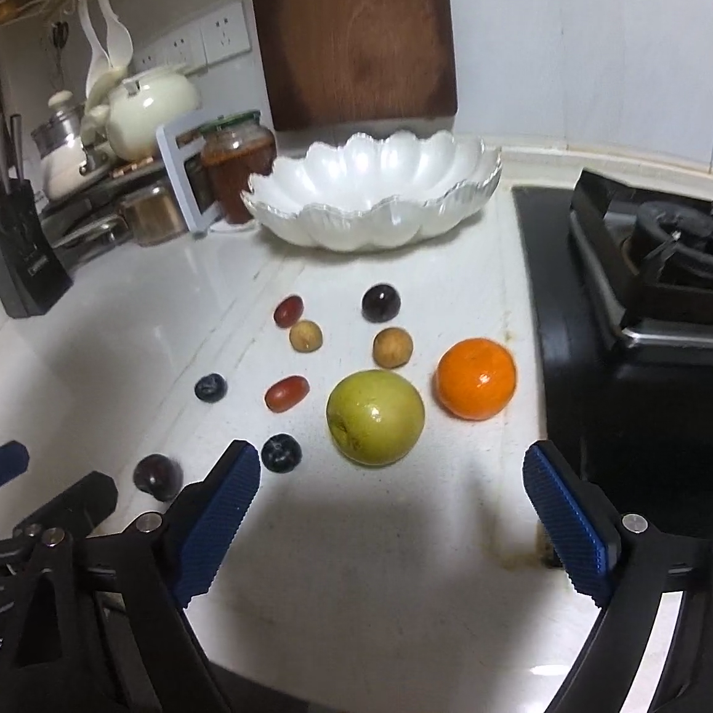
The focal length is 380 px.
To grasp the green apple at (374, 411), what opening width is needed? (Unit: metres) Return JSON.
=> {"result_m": 0.047}
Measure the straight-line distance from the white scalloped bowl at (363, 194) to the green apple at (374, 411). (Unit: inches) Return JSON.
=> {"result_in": 14.5}
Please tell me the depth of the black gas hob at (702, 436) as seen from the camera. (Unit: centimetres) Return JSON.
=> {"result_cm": 16.2}
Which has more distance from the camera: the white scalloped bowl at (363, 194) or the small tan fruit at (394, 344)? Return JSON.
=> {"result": "white scalloped bowl"}
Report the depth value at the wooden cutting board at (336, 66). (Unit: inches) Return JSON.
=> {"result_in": 16.3}
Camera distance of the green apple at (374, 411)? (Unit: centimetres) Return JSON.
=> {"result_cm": 16.9}
